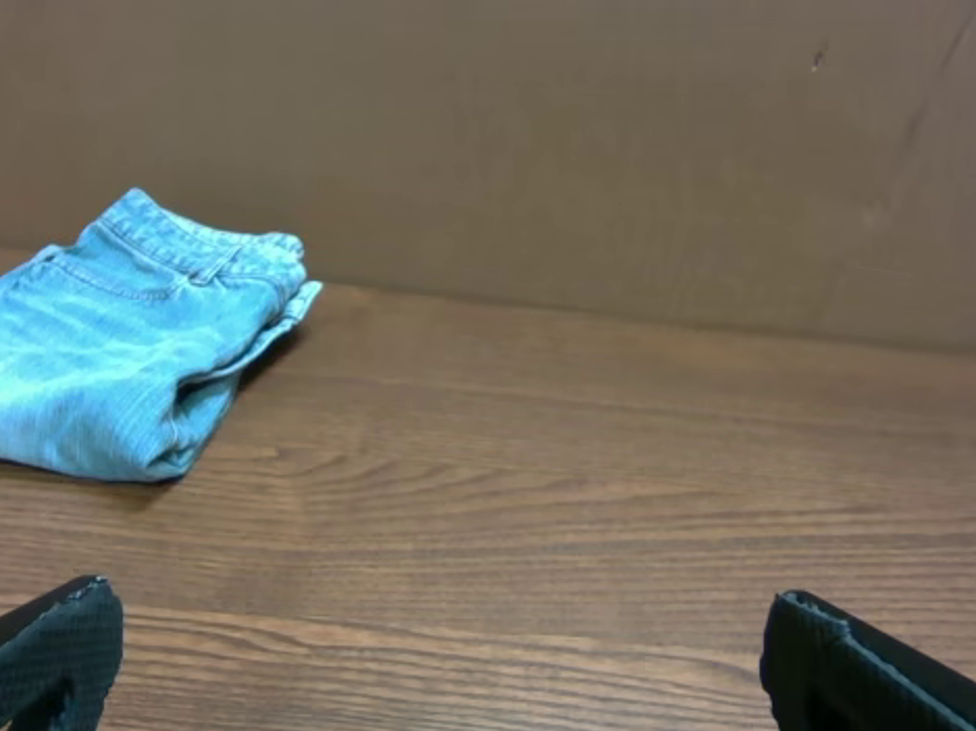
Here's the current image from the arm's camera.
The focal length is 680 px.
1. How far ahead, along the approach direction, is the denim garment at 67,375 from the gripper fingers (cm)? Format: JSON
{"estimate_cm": 26.7}
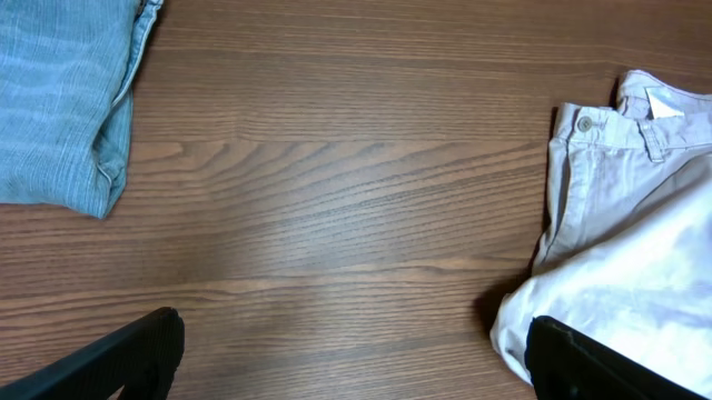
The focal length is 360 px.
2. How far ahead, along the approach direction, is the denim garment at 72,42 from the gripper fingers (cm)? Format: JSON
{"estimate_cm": 22.9}
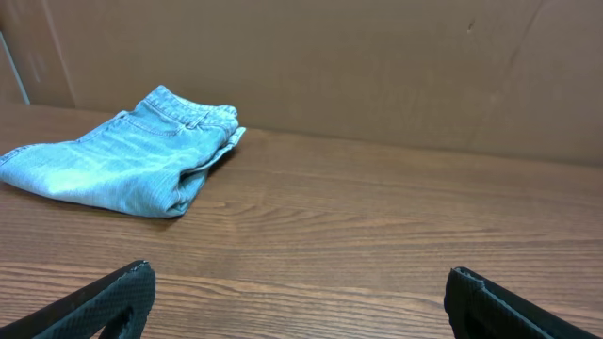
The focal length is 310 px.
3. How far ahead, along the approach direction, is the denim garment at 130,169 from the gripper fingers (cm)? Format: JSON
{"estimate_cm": 26.7}
